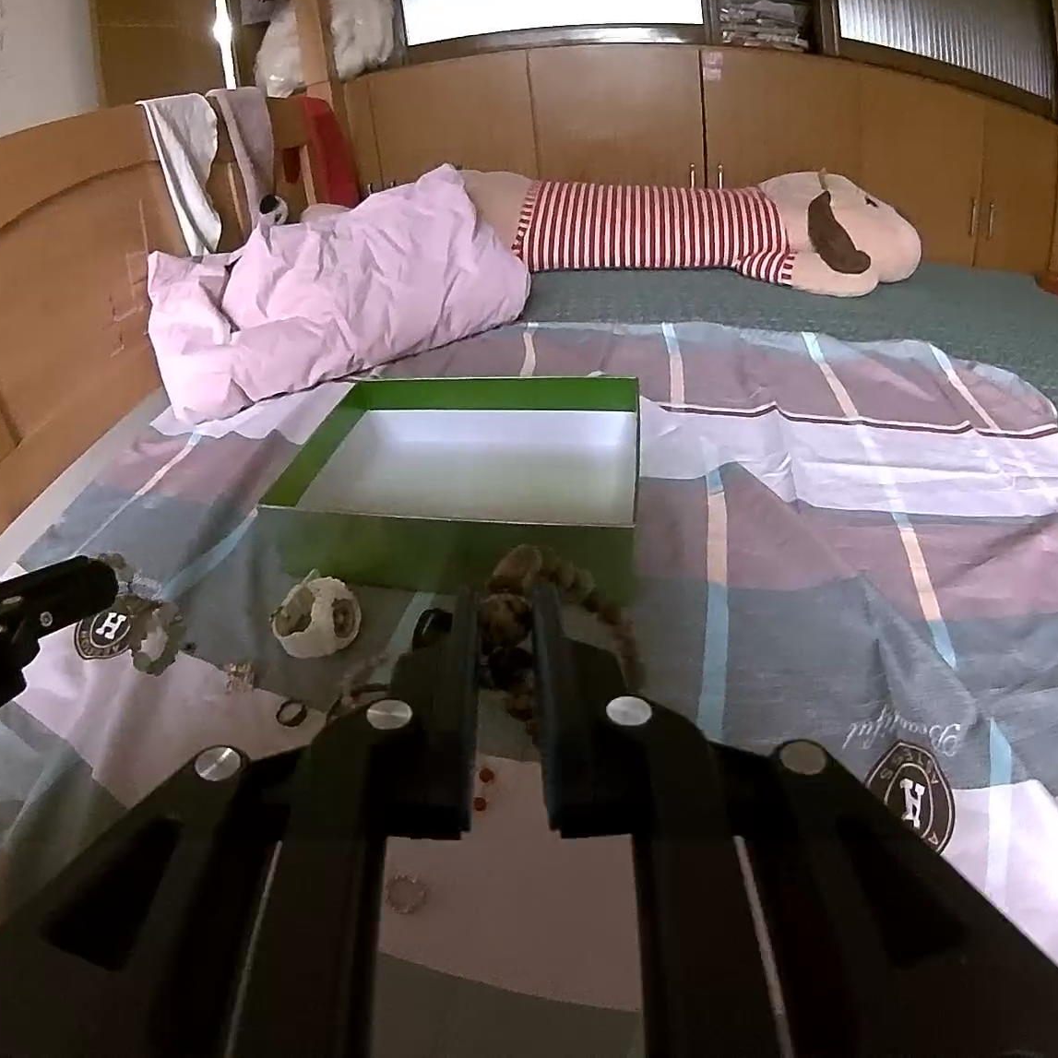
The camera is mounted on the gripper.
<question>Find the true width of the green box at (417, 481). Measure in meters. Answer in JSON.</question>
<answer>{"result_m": 0.293}</answer>
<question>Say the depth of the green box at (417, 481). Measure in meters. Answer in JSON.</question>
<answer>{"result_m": 0.517}</answer>
